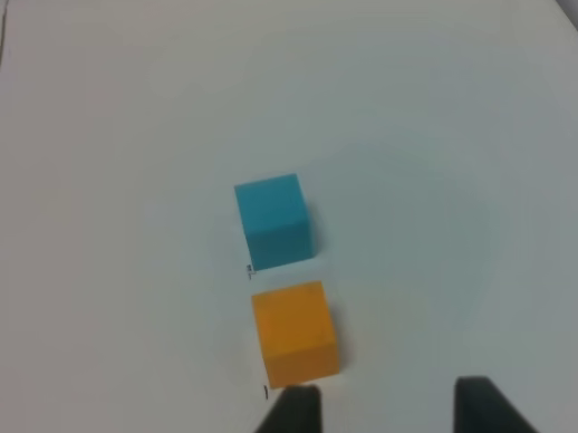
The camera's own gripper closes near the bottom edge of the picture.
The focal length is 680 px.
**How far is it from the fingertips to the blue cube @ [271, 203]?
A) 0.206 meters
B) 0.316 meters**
B

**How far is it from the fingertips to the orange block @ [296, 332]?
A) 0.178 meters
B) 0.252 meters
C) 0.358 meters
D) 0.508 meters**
B

